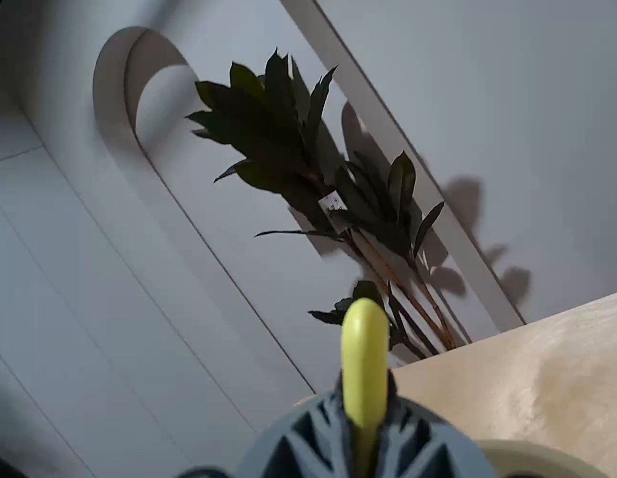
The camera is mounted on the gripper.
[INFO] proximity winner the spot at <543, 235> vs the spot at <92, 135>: the spot at <543, 235>
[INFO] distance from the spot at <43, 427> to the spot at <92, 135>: 1.4 meters
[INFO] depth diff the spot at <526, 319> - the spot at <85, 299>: -0.7 meters
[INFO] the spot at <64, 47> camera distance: 2.2 meters
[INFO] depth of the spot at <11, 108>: 2.6 meters
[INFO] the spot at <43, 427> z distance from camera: 2.0 meters
